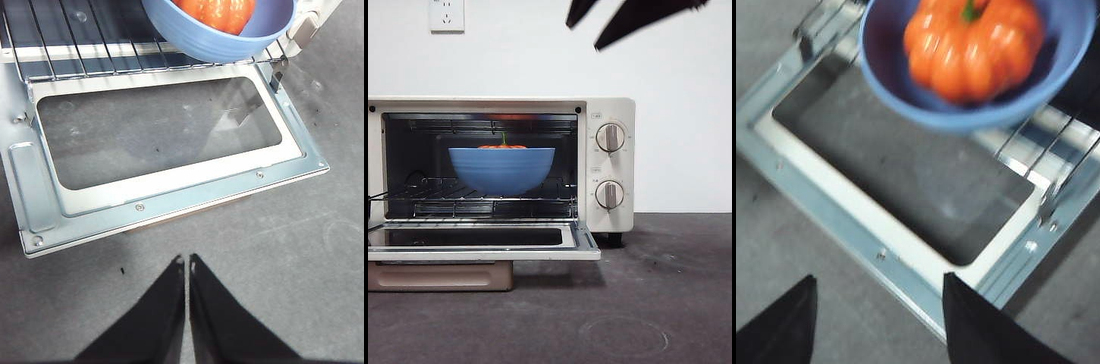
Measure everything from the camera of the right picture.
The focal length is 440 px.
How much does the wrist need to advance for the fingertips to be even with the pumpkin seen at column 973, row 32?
Approx. 16.1 cm.
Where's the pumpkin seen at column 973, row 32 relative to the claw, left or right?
Right.
